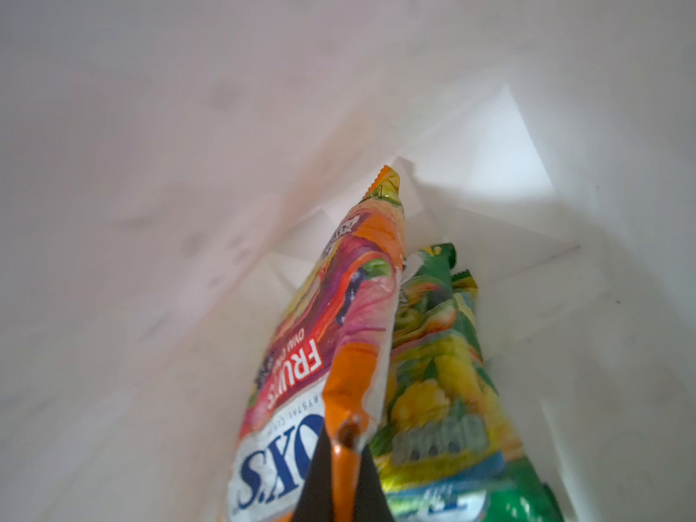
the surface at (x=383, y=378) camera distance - 9.0 cm
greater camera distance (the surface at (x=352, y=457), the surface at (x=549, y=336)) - the surface at (x=549, y=336)
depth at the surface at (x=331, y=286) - 12.5 cm
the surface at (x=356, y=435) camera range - 7.6 cm
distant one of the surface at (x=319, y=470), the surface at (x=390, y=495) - the surface at (x=390, y=495)
